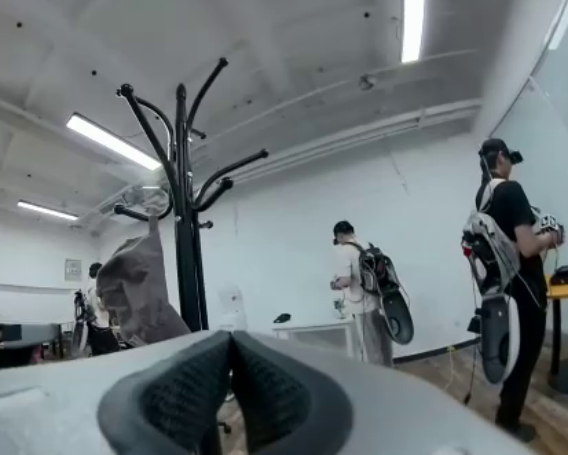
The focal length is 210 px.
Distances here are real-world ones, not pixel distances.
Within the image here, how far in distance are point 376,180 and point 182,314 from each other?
302.4 cm

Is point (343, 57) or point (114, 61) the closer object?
point (114, 61)

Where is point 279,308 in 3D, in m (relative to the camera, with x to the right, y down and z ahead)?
(-0.029, 1.121, 2.793)

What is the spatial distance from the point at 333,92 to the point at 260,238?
7.878 ft

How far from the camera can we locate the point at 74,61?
1196mm

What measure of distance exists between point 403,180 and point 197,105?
117.82 inches

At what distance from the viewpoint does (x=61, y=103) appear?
59.04 inches

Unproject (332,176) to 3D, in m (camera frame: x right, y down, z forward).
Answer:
(0.711, -0.730, 3.025)

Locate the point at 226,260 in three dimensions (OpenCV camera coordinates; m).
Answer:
(-0.906, 0.534, 3.186)

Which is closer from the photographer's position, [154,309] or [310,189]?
[154,309]

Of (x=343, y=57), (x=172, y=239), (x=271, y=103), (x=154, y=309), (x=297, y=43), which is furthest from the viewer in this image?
(x=172, y=239)

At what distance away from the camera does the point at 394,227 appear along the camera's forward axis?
2667mm

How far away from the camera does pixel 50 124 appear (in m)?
1.570

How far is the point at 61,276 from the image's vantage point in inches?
122.42

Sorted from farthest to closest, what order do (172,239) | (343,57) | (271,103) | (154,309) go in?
(172,239) > (271,103) > (343,57) > (154,309)

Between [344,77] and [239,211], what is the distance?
2.675 metres

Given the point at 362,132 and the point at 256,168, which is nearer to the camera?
the point at 362,132

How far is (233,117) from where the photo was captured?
10.106 feet

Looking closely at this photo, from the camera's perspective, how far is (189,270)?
0.360m

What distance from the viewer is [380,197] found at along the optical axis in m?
2.796

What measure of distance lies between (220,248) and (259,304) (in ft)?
3.625

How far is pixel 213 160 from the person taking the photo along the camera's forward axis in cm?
337.4

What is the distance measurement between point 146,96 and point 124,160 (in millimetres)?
1244
